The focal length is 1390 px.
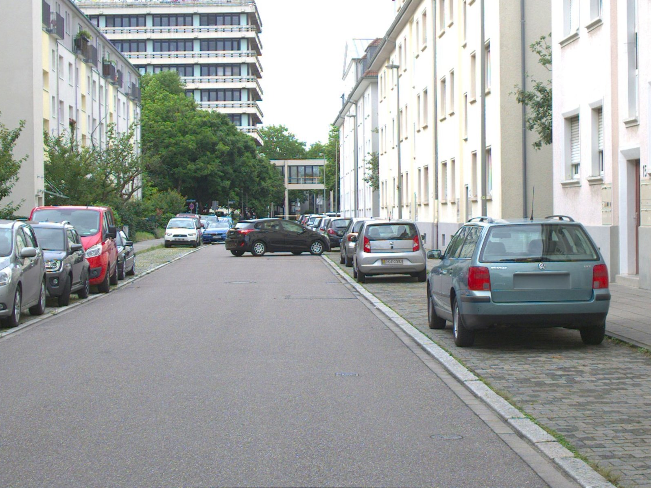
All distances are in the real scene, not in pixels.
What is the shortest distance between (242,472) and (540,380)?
5.21 meters

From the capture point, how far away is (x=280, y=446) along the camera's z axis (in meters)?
9.37

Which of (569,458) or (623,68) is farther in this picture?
(623,68)

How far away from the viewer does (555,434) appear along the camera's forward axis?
977cm

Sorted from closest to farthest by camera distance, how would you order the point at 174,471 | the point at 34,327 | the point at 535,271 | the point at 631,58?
the point at 174,471 < the point at 535,271 < the point at 34,327 < the point at 631,58

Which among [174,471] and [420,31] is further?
[420,31]

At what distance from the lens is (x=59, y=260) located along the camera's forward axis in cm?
2562

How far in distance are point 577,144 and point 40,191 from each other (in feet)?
89.2

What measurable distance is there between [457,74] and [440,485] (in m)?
43.6

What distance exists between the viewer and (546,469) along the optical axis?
8475 mm

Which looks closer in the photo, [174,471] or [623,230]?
[174,471]

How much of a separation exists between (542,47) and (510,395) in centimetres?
2761

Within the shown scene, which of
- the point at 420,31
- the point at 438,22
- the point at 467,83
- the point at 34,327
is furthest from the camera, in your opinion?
the point at 420,31

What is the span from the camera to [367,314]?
21970 mm

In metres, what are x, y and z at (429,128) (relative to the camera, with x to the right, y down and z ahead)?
(4.38, -4.83, 58.82)

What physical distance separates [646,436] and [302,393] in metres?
3.40

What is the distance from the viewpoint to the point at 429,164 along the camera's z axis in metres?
59.4

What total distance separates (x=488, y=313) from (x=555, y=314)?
729 mm

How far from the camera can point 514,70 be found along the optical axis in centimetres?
3834

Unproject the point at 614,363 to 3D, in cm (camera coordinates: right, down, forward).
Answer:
(293, 120, 1418)

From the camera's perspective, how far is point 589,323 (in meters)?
15.4

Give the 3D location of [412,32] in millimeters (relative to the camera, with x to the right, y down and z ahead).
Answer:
(4077, -9862, 65482)

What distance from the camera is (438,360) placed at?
15.0 meters
